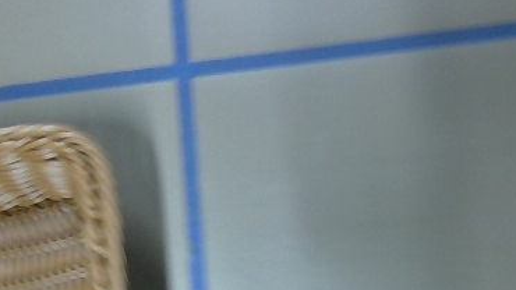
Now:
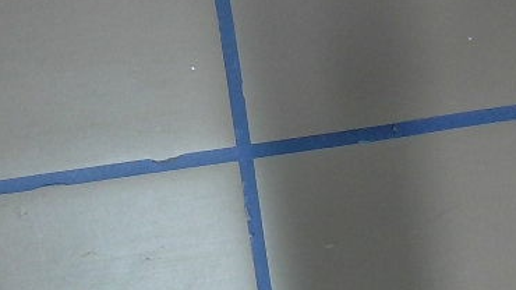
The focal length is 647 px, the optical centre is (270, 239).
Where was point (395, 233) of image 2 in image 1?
out of view
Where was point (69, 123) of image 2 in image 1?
out of view
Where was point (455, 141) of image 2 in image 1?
out of view
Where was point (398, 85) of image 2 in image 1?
out of view
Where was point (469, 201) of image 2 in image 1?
out of view
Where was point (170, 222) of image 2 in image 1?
out of view
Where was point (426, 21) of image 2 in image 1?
out of view
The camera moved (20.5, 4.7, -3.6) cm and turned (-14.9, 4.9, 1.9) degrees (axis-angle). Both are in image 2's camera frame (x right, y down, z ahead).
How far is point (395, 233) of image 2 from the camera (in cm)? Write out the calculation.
In image 1: out of view, so can't triangulate
Estimated depth ≈ 44.6 cm
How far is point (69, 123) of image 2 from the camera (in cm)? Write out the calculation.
In image 1: out of view, so can't triangulate
Estimated depth ≈ 43.2 cm
